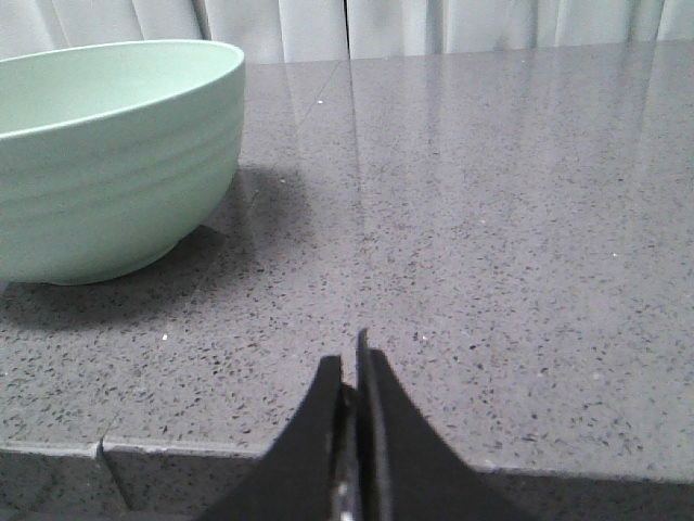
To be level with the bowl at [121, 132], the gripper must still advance 4.4 in.
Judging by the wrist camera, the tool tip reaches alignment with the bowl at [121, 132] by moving up.
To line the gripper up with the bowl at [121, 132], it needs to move 3.5 in left.
